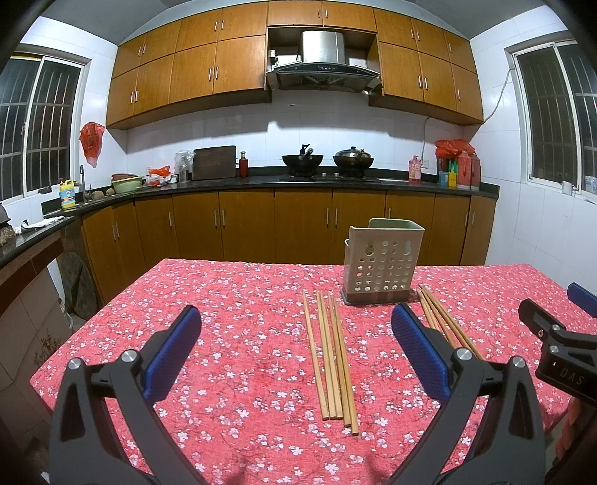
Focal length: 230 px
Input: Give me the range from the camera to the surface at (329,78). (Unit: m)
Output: 1.441m
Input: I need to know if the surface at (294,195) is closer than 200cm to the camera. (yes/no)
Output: Yes
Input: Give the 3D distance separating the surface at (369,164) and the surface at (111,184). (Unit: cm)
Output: 243.6cm
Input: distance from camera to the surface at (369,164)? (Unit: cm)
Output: 163.6cm
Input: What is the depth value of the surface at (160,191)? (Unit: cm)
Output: 145.3cm
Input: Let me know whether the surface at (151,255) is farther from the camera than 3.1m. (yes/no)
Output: No
